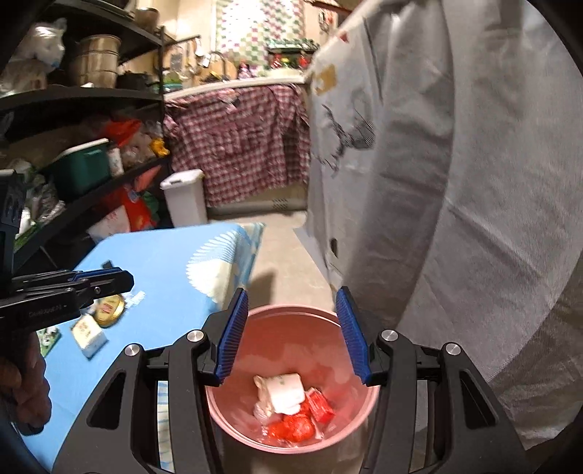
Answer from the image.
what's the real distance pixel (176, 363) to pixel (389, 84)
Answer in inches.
13.5 inches
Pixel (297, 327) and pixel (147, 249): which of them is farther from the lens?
pixel (147, 249)
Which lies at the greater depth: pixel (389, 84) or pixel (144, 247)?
pixel (144, 247)
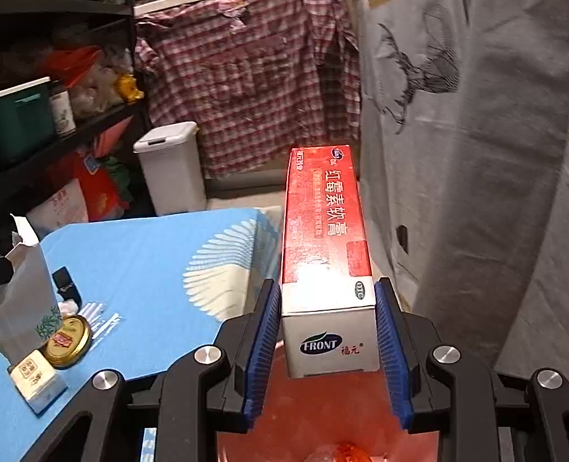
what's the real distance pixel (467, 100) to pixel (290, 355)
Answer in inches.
10.6 inches
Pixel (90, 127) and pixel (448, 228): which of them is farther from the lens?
pixel (90, 127)
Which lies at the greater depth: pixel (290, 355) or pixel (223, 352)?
pixel (290, 355)
